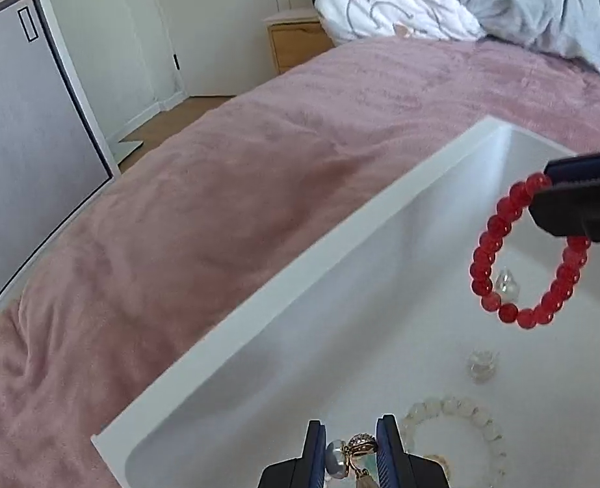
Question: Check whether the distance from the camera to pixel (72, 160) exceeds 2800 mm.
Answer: No.

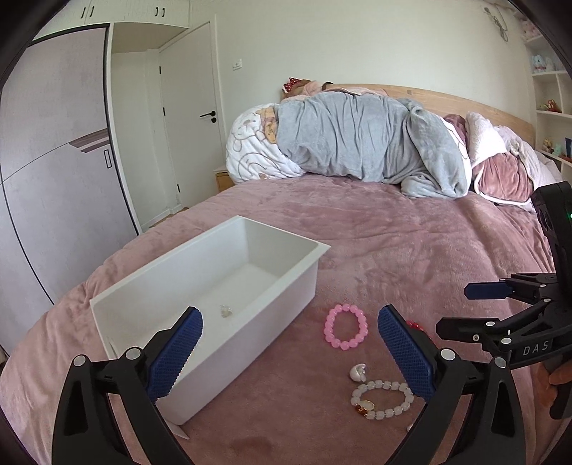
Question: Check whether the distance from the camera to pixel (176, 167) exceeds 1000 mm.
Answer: Yes.

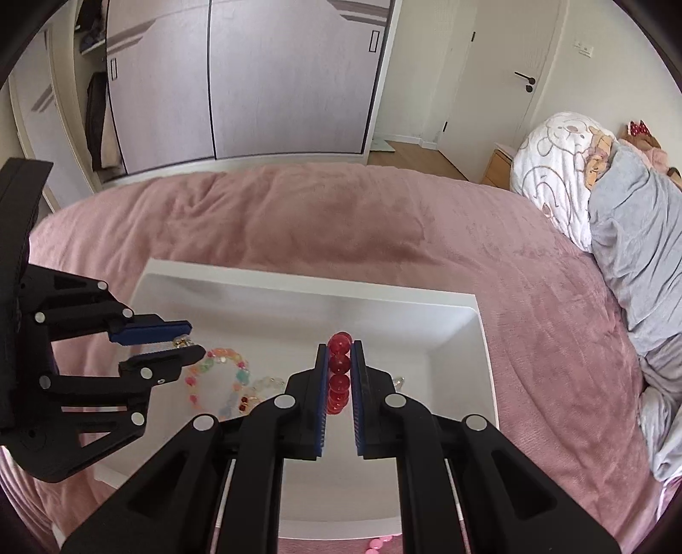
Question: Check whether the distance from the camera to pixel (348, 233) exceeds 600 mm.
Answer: No.

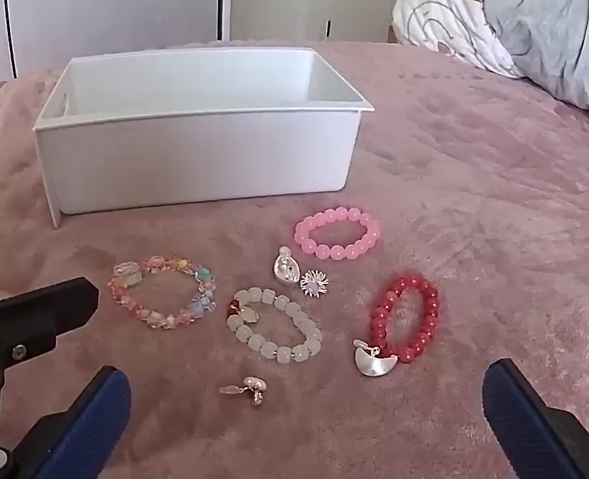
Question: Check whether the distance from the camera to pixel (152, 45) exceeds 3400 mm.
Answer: No.

